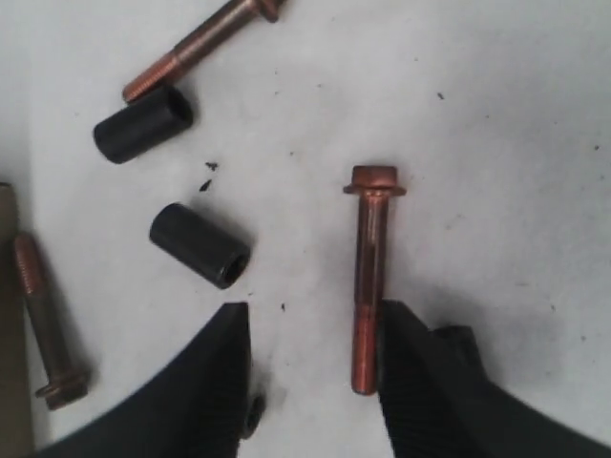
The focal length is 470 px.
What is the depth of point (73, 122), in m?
0.206
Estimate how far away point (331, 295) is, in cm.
16.9
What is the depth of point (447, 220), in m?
0.157
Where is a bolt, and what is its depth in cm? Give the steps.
Pixel: (371, 277)
Endpoints: (374, 165), (374, 393)
Apparent span = 393 − 165 = 228 px
Physical span ≈ 7.6 cm
Distance = focal length × physical span ÷ apparent span = 470 × 7.6 ÷ 228 = 15.7 cm
